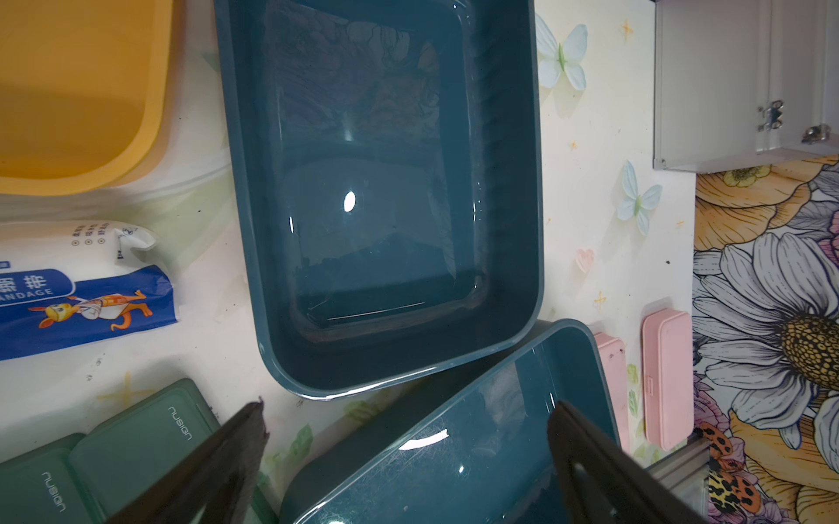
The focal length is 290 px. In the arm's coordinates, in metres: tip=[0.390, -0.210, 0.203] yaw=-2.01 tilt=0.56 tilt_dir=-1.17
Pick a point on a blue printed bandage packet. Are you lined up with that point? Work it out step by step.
Blue printed bandage packet: at (80, 290)
Spot straight below the gripper: (330, 300)
Gap right in the picture ≈ -0.154 m
Gap up in the picture ≈ 0.024 m
Picture right, in the arm's axes = (cos(yaw), sin(yaw)) = (cos(-2.01), sin(-2.01)) = (-0.425, -0.905)
Picture up, in the arm's axes = (-sin(yaw), cos(yaw)) = (0.905, -0.425)
Move = gap right × picture right + gap up × picture up = -0.154 × (-0.425, -0.905) + 0.024 × (0.905, -0.425) = (0.087, 0.129) m
New position = tip + move = (0.390, -0.210) + (0.087, 0.129) = (0.477, -0.081) m
Length of the move = √(0.087² + 0.129²) = 0.156 m
Lined up (within 0.02 m)? 0.156 ≥ 0.02, so no
